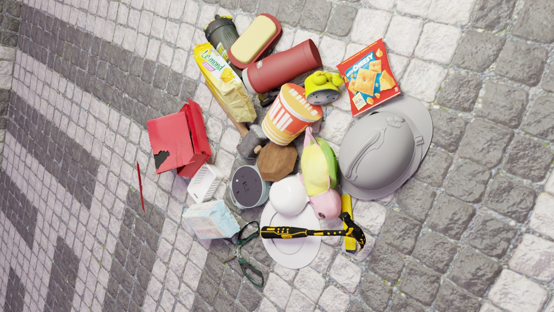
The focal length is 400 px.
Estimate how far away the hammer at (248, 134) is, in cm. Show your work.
Opposite edges: (206, 81), (254, 159)
Real span parallel to the image plane ≈ 27.9 cm
Span in pixels = sqrt((254 - 206)^2 + (159 - 81)^2) = 92 px
Distance from the camera = focal length * real span / span in pixels = 400 * 27.9 / 92 = 121.3 cm
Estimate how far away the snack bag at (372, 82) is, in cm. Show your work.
Opposite edges: (358, 51), (377, 105)
Real span parallel to the image plane ≈ 13.3 cm
Span in pixels = sqrt((377 - 358)^2 + (105 - 51)^2) = 57 px
Distance from the camera = focal length * real span / span in pixels = 400 * 13.3 / 57 = 93.3 cm
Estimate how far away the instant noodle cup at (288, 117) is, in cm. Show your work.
Opposite edges: (262, 128), (304, 89)
Real span parallel to the image plane ≈ 14.9 cm
Span in pixels = sqrt((304 - 262)^2 + (128 - 89)^2) = 57 px
Distance from the camera = focal length * real span / span in pixels = 400 * 14.9 / 57 = 104.6 cm
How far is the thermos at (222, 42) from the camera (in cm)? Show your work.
Opposite edges: (203, 29), (241, 73)
Real span parallel to the image plane ≈ 17.0 cm
Span in pixels = sqrt((241 - 203)^2 + (73 - 29)^2) = 58 px
Distance from the camera = focal length * real span / span in pixels = 400 * 17.0 / 58 = 117.2 cm
